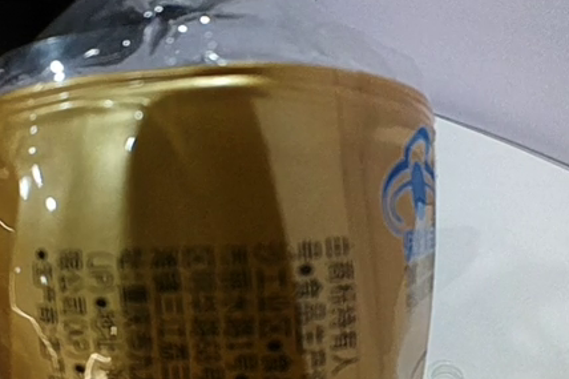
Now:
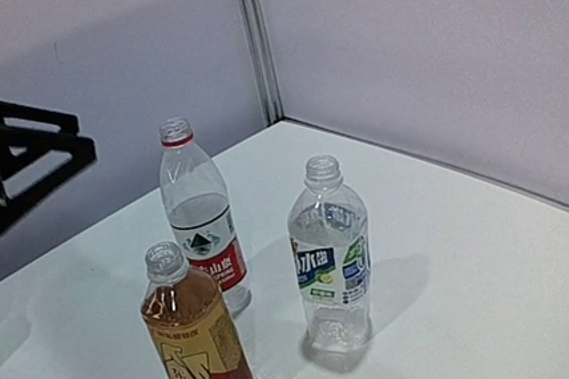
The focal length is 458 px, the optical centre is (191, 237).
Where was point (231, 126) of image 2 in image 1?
hidden
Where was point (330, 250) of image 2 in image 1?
hidden
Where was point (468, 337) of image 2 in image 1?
[515, 316]
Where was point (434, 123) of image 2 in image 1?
[485, 93]
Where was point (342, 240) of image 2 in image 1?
hidden
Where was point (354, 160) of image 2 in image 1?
hidden
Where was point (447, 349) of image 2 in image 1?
[493, 326]
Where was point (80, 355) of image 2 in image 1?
hidden
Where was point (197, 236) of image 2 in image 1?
hidden
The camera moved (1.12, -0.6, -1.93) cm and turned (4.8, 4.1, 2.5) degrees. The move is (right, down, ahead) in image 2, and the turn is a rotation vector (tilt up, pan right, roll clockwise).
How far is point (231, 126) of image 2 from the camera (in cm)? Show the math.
Same point in image 1: hidden, so can't triangulate
Estimated depth ~ 99.2 cm
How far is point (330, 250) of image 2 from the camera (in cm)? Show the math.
Same point in image 1: hidden, so can't triangulate
Estimated depth ~ 38.9 cm
